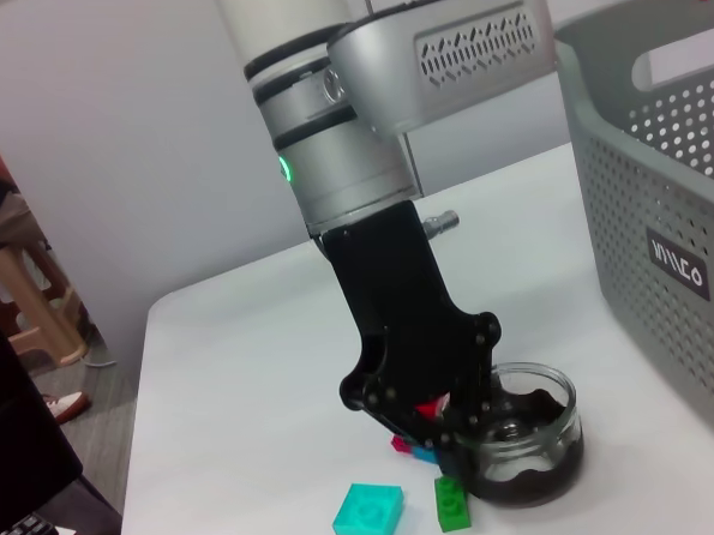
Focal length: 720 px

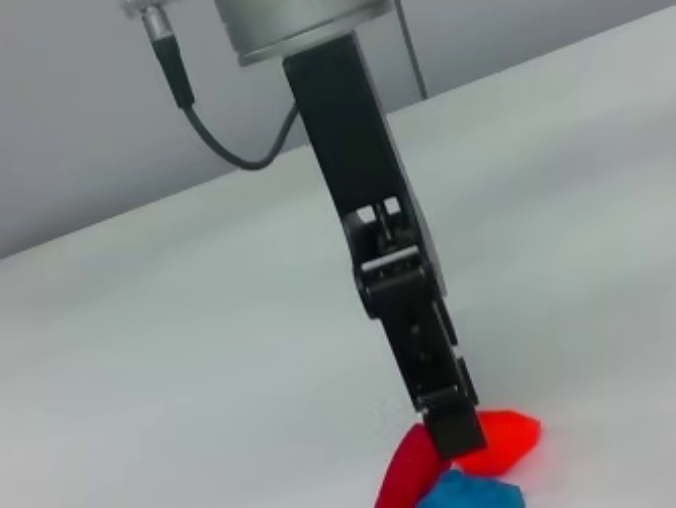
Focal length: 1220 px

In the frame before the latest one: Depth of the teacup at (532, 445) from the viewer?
That's 37.3 centimetres.
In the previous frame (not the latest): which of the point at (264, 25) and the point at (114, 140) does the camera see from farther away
The point at (114, 140) is the more distant one.
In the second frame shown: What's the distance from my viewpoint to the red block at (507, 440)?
It's roughly 45.6 centimetres from the lens.
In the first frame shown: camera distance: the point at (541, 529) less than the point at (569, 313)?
Yes.
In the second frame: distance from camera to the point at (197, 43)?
Roughly 77.6 centimetres.
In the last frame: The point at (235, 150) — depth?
Depth: 80.8 centimetres.
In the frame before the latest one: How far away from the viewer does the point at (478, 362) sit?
About 37.9 centimetres from the camera.
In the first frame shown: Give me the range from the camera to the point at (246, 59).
It's about 34.6 centimetres away.
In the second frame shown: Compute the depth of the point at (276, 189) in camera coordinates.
74.1 centimetres.
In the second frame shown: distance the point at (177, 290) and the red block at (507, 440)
I get 26.2 centimetres.
